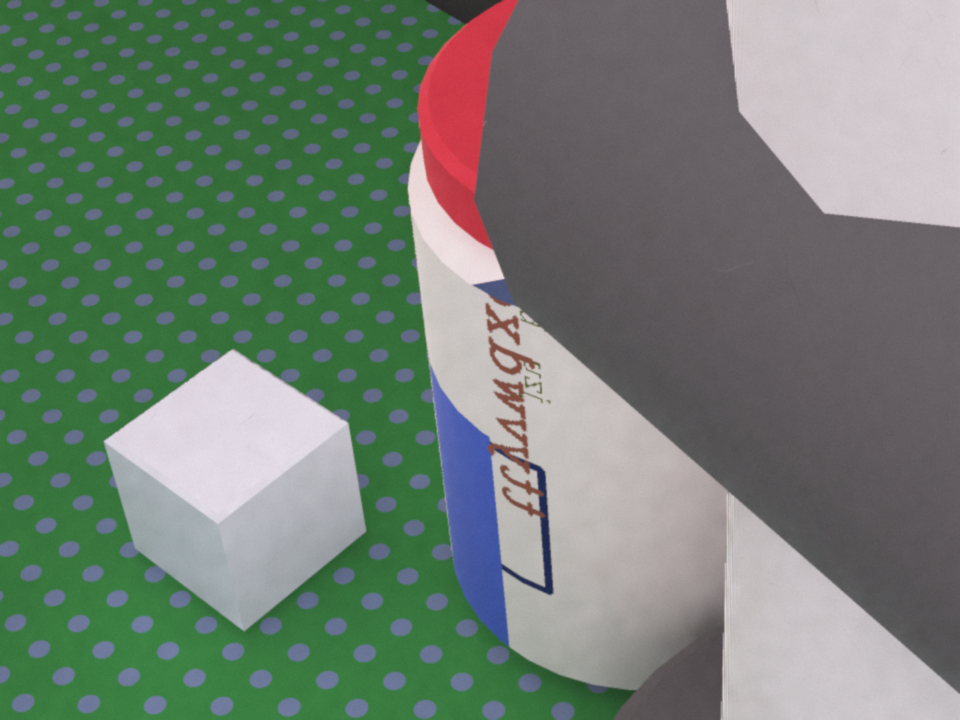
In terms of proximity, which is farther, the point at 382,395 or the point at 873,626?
the point at 382,395

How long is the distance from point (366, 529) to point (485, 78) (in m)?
0.133

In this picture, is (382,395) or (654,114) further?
(382,395)

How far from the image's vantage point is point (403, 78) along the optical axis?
1.867ft

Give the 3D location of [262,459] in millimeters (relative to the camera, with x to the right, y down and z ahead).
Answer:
(-46, 21, 403)

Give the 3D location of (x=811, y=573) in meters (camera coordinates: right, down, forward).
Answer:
(0.042, 0.027, 0.241)

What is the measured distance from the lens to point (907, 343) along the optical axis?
0.190m

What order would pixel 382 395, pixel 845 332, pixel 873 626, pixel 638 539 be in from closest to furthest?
pixel 845 332, pixel 873 626, pixel 638 539, pixel 382 395

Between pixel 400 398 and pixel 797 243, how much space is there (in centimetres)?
27.4

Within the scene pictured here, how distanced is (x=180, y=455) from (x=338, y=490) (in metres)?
0.037

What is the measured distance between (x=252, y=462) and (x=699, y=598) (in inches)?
3.92

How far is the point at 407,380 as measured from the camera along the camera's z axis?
473 millimetres

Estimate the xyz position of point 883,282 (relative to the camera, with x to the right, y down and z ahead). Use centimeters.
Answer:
(4.1, -0.8, 19.3)

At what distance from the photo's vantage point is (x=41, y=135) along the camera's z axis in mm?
561

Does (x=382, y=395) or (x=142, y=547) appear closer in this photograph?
(x=142, y=547)

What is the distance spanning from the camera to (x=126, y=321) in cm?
49.7

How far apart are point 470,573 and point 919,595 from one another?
207 millimetres

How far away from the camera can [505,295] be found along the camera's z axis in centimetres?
32.9

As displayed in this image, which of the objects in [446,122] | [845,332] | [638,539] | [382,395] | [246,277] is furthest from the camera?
[246,277]

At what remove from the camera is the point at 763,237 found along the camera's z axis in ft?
0.668

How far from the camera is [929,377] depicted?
18.8 cm

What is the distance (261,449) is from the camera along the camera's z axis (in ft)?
1.330

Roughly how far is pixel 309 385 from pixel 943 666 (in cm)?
28.2
